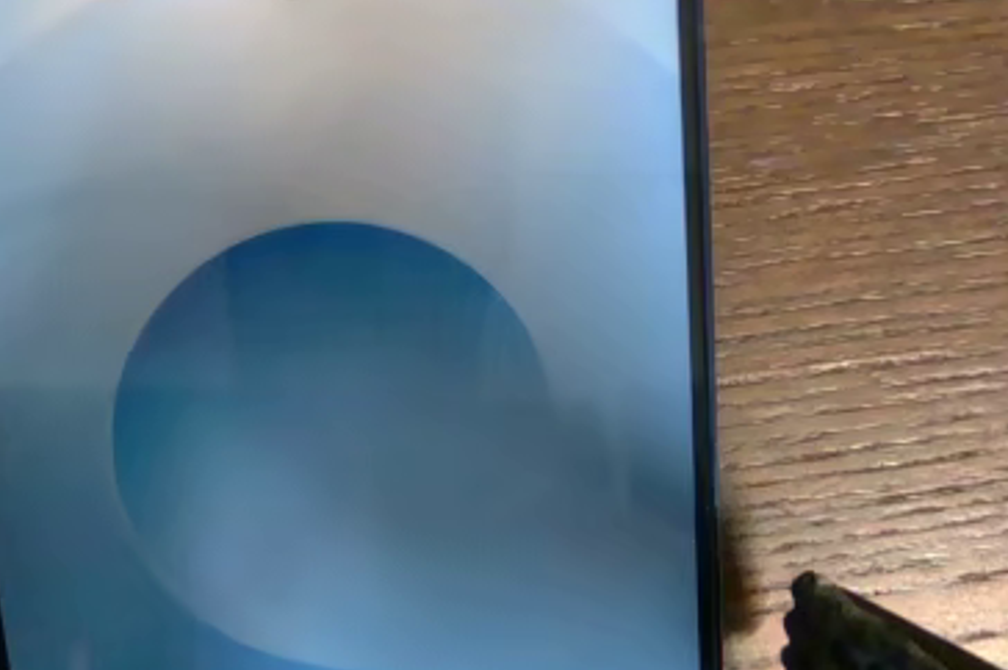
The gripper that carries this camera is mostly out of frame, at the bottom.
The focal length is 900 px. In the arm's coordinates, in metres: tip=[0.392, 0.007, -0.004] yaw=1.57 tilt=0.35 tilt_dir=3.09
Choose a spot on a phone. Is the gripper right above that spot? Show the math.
Phone: at (306, 148)
Where the gripper would land: (363, 638)
Gap right in the image ≈ -0.006 m
Gap up in the image ≈ 0.051 m
Image right, in the arm's axes = (cos(yaw), sin(yaw)) = (cos(1.57), sin(1.57)) = (0.001, 1.000)
Image up, in the arm's axes = (-sin(yaw), cos(yaw)) = (-1.000, 0.001)
Move = gap right × image right + gap up × image up = -0.006 × (0.001, 1.000) + 0.051 × (-1.000, 0.001) = (-0.051, -0.006) m
Target = tip + move = (0.392, 0.007) + (-0.051, -0.006) = (0.341, 0.001) m
Length of the move = √((-0.051)² + (-0.006)²) = 0.051 m
Lined up (within 0.02 m)? 0.051 ≥ 0.02, so no
